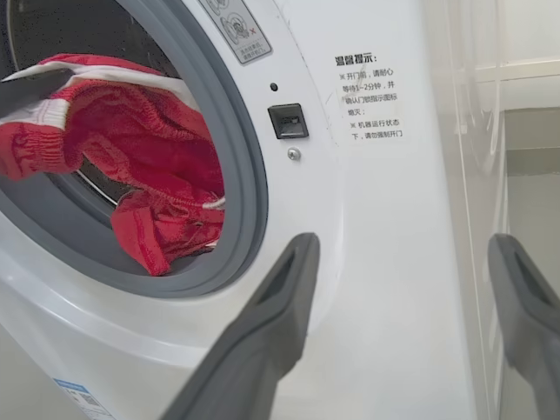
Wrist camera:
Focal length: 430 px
The gasket at [243, 152] — depth (centimetres)? Number only.
Answer: 29.1
Is the gap between the camera and point [160, 368] smaller than 110 cm?
Answer: yes
Would point [423, 394] be farther from the viewpoint than point [208, 395]?
Answer: yes
Report the depth difference of point [514, 79] with respect to point [171, 168]. Use centimetres. Number only.
Answer: 39.2
Judging from the image, how far is point [208, 395] from the gasket at [243, 152] (centimetres)? Number only.
Answer: 23.3
